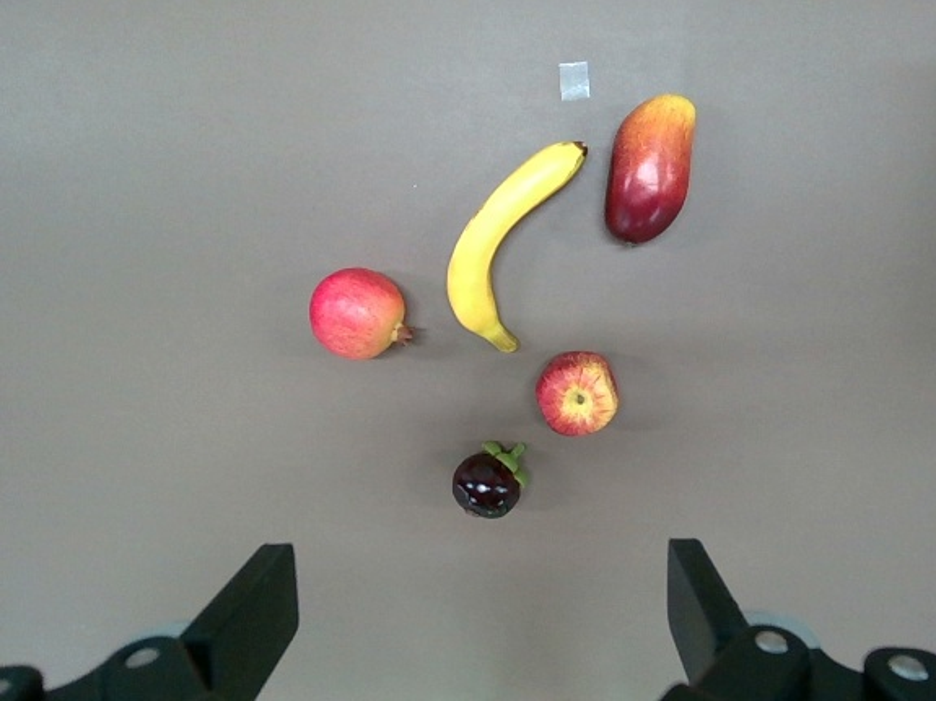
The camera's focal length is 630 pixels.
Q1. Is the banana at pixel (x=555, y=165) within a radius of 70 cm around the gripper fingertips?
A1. Yep.

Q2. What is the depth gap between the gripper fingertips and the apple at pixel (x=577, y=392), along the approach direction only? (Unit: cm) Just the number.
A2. 35.4

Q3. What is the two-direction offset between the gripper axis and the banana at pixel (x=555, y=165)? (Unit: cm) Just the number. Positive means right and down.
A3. [3.4, -15.5]

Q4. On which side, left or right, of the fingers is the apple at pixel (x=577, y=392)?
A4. right

